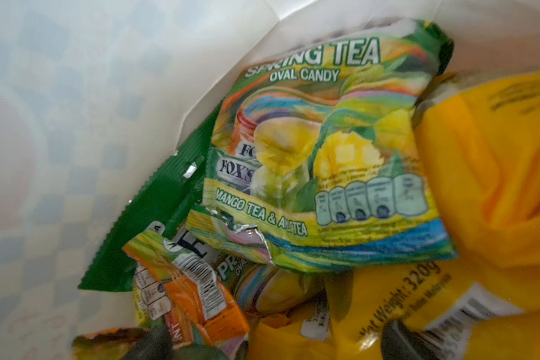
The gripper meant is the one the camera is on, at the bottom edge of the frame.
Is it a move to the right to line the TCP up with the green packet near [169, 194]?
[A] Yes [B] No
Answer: [B] No
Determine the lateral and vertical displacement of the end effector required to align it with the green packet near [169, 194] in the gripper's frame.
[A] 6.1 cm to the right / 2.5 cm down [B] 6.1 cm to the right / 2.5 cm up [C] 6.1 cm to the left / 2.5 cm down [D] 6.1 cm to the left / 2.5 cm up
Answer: [D] 6.1 cm to the left / 2.5 cm up
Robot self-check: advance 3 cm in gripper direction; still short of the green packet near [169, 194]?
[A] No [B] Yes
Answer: [B] Yes
